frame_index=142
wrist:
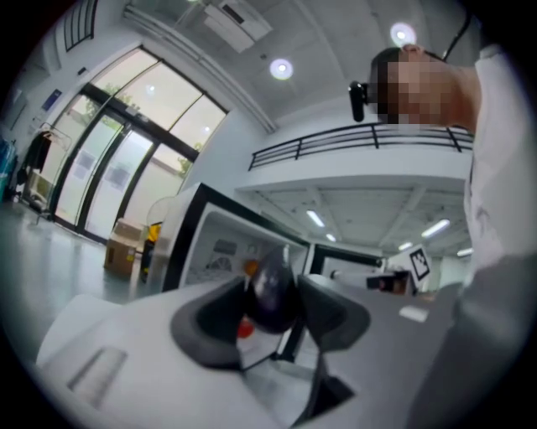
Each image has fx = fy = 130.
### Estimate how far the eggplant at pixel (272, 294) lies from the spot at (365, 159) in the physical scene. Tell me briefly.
Straight line: 2.08 m.

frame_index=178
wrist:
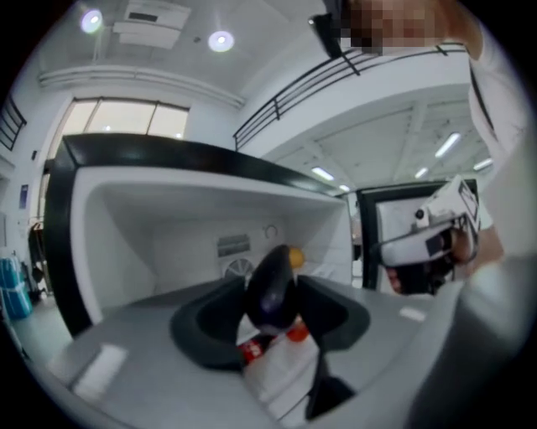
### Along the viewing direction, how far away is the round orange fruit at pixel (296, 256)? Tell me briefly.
About 0.29 m.

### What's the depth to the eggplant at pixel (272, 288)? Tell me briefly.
About 0.08 m from the camera.

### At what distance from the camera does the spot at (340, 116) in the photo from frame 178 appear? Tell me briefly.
1.19 m or so.

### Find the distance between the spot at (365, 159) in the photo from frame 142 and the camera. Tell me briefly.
The depth is 1.44 m.

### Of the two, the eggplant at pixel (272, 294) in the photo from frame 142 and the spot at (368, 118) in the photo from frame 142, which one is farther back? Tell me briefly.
That would be the spot at (368, 118) in the photo from frame 142.

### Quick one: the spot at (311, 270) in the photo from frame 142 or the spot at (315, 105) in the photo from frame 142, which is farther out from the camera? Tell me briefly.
Looks like the spot at (315, 105) in the photo from frame 142.

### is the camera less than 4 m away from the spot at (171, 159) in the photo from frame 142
Yes.

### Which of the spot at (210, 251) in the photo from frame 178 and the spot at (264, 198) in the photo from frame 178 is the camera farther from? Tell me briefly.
The spot at (210, 251) in the photo from frame 178 lies farther out.

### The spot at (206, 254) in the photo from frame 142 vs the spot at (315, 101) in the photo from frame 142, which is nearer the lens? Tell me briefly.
It's the spot at (206, 254) in the photo from frame 142.

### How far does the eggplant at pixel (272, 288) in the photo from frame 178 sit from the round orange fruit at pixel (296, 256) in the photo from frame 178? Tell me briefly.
The distance is about 0.23 m.

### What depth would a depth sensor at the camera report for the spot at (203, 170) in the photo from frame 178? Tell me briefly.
Close to 0.07 m.

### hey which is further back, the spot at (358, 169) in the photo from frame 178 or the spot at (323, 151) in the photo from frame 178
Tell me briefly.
The spot at (358, 169) in the photo from frame 178 is more distant.

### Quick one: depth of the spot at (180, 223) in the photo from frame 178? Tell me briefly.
0.22 m.

